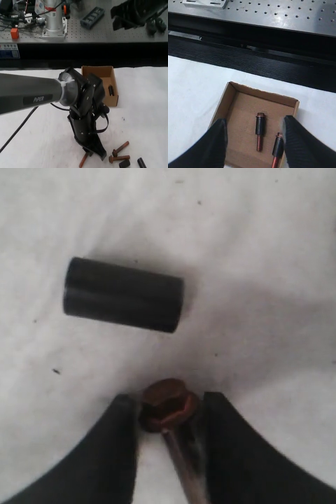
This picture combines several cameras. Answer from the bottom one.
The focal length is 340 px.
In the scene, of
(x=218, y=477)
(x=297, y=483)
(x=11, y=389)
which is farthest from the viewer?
(x=11, y=389)

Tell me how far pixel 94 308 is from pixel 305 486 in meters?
0.068

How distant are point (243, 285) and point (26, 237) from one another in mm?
72

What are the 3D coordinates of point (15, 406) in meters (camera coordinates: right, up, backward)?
(-0.051, -0.023, -0.117)

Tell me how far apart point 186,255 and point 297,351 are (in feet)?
0.174

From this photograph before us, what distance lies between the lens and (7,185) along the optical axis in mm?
102

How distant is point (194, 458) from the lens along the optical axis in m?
0.119

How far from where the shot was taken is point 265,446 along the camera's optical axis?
0.272 feet

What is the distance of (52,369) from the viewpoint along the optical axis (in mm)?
116

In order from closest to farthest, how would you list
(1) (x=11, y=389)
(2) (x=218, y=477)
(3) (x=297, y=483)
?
(3) (x=297, y=483) < (2) (x=218, y=477) < (1) (x=11, y=389)

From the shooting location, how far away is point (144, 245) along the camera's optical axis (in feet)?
0.365

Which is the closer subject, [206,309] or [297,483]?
[297,483]

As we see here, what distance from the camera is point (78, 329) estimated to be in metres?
0.114

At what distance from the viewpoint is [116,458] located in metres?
0.082

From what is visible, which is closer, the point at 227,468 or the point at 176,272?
the point at 227,468

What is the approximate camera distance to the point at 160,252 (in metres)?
0.113

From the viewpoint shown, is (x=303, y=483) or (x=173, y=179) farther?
(x=173, y=179)

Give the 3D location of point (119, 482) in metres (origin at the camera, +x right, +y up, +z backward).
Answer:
(-0.012, -0.035, -0.085)

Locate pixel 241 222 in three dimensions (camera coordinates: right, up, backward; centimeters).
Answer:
(2.4, 3.8, -11.4)

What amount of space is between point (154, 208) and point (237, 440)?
73 millimetres

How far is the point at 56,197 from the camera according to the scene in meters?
0.105

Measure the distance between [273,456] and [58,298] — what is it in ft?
0.255

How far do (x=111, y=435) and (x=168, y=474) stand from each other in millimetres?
51
